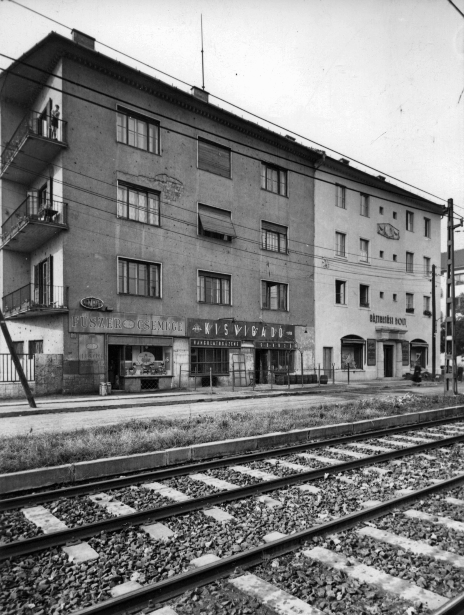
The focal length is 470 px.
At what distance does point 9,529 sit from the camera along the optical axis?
4.94 m

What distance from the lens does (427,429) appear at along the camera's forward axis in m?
11.8

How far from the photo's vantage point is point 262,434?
9.87 meters

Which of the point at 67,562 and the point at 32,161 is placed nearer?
the point at 67,562

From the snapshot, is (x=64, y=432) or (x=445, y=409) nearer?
(x=64, y=432)

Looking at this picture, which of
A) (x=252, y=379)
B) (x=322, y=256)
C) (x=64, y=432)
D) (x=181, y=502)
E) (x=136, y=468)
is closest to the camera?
(x=181, y=502)

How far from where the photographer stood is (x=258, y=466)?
7668 mm

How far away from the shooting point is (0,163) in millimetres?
23906

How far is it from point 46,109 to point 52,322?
10111 millimetres

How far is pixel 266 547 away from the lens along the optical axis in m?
4.21

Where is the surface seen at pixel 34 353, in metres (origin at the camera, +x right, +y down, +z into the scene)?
(-9.70, 2.23, 22.89)

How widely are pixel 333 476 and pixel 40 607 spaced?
15.4 ft

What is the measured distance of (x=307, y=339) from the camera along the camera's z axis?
29.9 meters

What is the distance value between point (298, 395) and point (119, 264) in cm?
1027

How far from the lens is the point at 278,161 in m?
29.0

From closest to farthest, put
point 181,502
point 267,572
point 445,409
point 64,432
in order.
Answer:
point 267,572 < point 181,502 < point 64,432 < point 445,409

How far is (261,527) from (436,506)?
7.43 ft

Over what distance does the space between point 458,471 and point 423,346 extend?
33991mm

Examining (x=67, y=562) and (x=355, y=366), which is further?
(x=355, y=366)

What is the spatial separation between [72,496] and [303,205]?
2688 centimetres

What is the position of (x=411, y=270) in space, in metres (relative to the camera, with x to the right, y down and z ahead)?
(14.86, -3.03, 38.59)

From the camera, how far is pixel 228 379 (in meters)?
25.7

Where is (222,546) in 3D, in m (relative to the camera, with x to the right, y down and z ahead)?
(-0.09, 2.28, 4.46)
